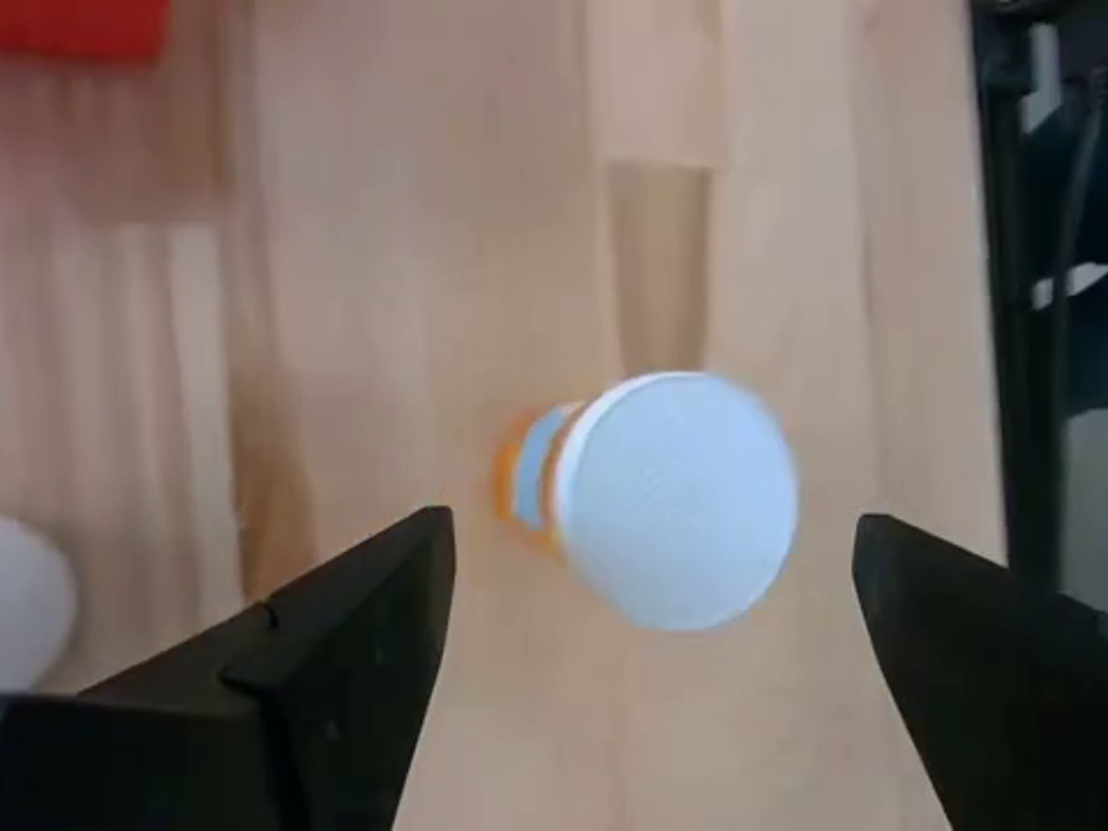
the white cap camera distance: 13.2 cm
gripper opening for the white cap: 4.5 cm
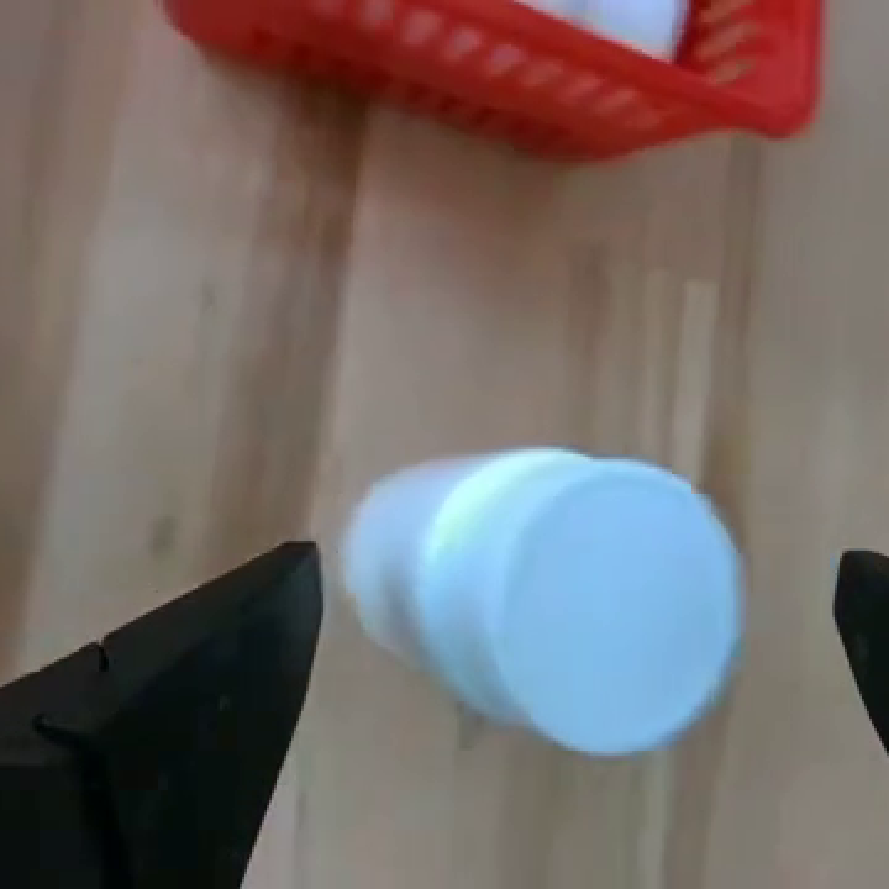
the white pill bottle camera distance: 9.5 cm
gripper opening for the white pill bottle: 3.5 cm
